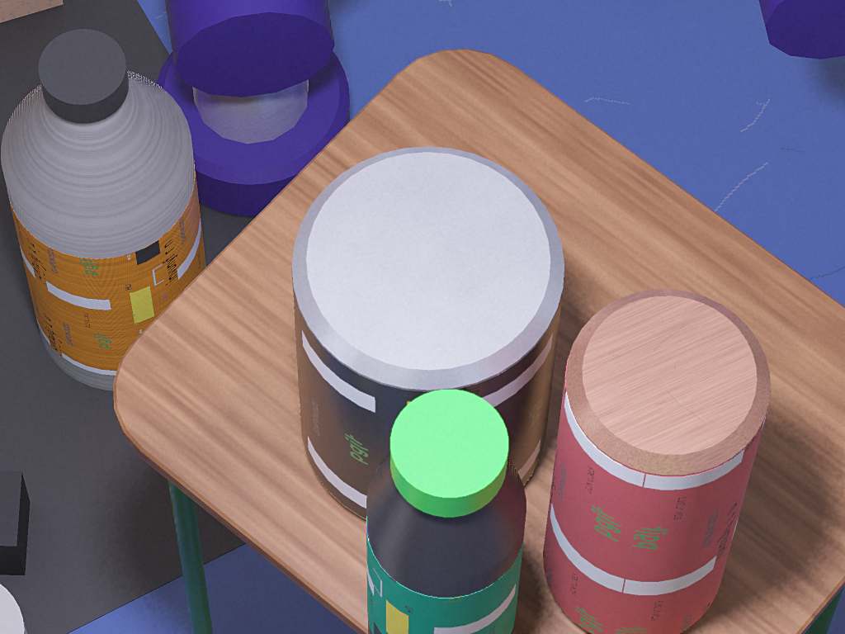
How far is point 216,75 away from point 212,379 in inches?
9.56

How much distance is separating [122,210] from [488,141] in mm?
173

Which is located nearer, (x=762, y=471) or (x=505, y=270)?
(x=505, y=270)

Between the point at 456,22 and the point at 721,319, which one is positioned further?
the point at 456,22

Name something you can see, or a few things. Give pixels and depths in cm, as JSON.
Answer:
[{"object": "bottle", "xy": [445, 522], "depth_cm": 80.0}]

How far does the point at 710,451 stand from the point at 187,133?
376mm

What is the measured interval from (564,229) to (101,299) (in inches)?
9.58

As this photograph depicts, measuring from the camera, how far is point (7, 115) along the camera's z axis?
4.187ft

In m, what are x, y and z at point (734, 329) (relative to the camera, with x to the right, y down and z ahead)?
(0.081, 0.003, 0.805)

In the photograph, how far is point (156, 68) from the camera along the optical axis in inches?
50.66

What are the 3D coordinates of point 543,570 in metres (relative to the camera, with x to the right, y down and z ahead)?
(0.036, 0.075, 0.919)

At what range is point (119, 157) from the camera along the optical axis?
1.087 m

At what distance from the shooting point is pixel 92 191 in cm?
109.2

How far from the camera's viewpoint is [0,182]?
126.3 cm

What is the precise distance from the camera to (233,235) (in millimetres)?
1253

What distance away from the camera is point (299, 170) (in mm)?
1231

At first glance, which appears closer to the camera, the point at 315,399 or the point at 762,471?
the point at 315,399

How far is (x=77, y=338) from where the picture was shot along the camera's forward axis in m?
1.185
